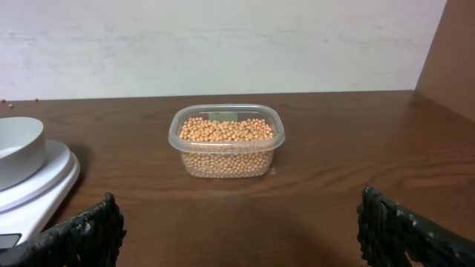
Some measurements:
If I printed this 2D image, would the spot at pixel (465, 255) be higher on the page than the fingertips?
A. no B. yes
A
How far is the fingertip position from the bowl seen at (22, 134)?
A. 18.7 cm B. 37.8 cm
B
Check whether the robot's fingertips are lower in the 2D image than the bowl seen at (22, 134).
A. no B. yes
B
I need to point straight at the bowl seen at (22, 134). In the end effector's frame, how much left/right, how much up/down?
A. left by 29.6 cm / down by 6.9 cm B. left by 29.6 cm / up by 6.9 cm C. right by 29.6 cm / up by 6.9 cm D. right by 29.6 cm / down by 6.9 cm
A
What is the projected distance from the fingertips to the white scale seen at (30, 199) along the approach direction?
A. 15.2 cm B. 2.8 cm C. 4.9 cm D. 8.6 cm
A
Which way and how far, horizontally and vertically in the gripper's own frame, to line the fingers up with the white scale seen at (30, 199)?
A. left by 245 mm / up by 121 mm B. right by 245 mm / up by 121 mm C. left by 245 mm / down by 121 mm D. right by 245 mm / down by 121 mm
C
